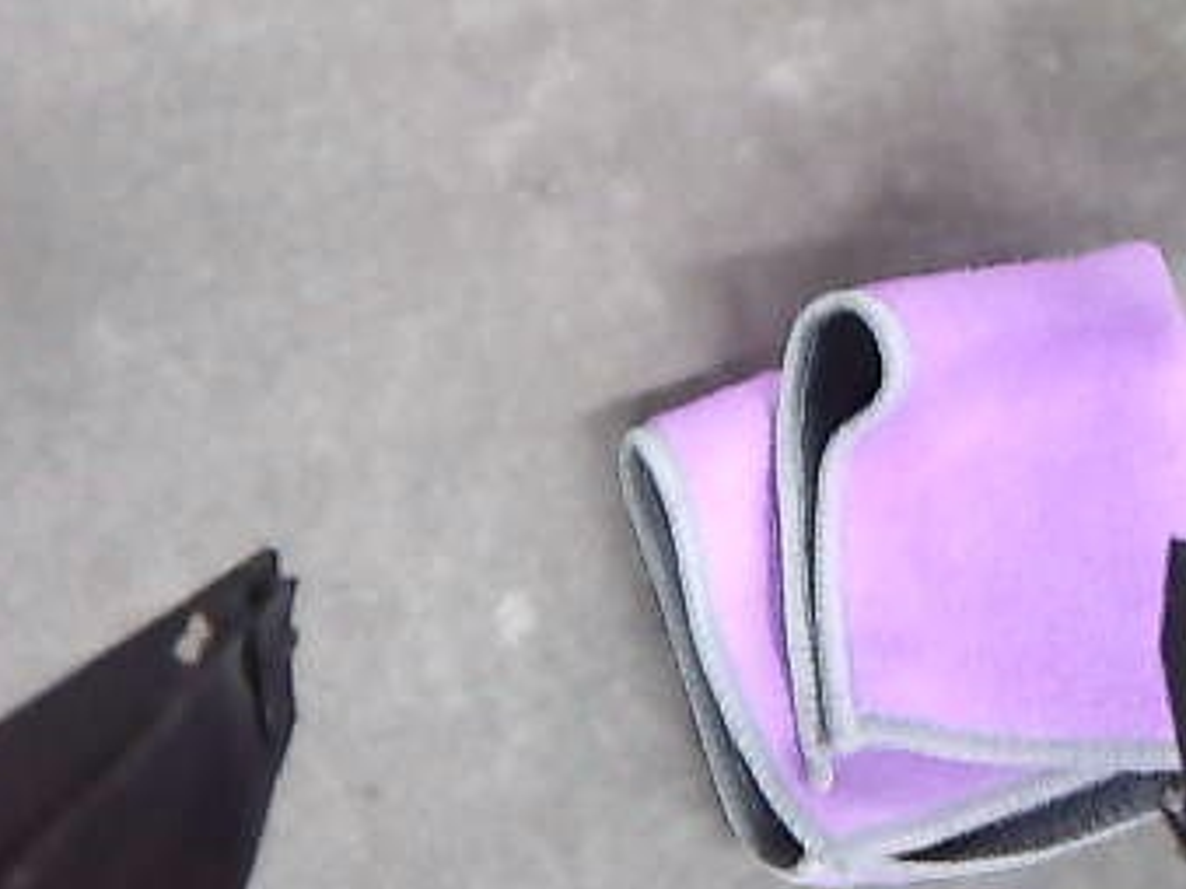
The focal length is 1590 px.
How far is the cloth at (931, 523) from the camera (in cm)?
34.4
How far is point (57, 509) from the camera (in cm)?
31.7
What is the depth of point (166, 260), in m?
0.34
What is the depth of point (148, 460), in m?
0.33
